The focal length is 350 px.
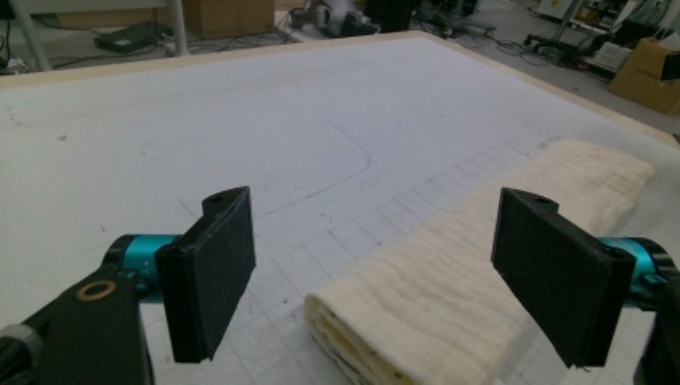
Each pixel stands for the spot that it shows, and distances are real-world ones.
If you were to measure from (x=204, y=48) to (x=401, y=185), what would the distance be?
2157 millimetres

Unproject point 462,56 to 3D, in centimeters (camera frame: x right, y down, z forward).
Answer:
(18.6, -20.6, 52.7)

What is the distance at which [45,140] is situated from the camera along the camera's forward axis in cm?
24.0

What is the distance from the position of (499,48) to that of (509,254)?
3427 mm

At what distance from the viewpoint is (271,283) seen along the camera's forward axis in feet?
0.59

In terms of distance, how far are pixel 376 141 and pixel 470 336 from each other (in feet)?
0.61

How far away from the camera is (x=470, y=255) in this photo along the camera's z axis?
18.3 centimetres

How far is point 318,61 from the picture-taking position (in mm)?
422

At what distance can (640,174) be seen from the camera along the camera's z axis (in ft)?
0.89

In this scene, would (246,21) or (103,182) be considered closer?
(103,182)

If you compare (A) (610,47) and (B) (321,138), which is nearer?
(B) (321,138)

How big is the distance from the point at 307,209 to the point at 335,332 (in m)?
0.09

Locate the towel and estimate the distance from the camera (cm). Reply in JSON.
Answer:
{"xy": [448, 295], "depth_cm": 16.2}

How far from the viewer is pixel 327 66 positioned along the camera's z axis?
0.41 meters

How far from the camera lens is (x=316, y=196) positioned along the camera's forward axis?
0.773 feet

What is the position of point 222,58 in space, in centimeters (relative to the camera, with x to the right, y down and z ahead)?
(-13.3, -15.1, 39.1)

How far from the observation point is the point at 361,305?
0.15 metres

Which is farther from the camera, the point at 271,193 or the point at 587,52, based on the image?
the point at 587,52
